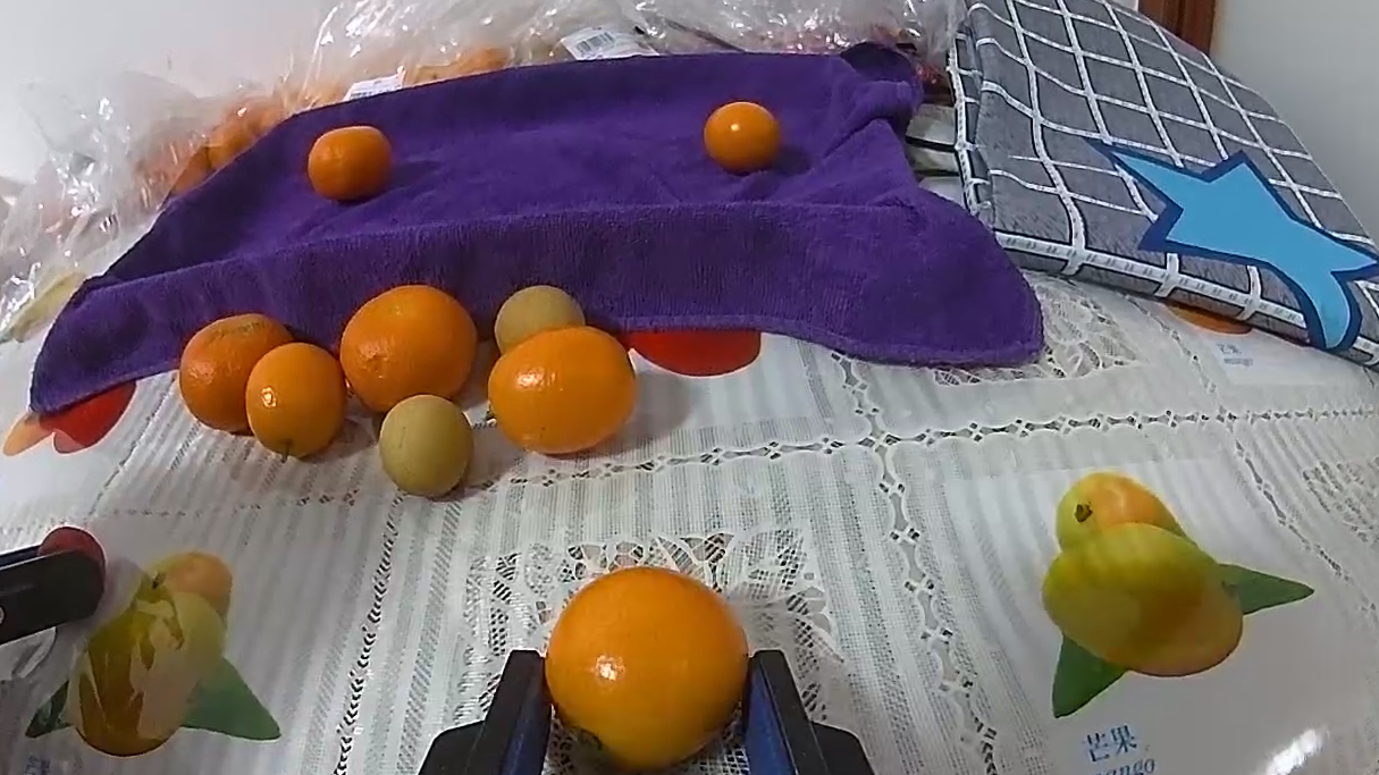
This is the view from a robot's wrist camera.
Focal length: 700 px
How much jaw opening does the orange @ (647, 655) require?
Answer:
Best guess: 3.2 centimeters.
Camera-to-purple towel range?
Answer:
It's 28.4 centimeters away.
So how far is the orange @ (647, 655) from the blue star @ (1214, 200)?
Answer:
It comes to 32.4 centimeters.
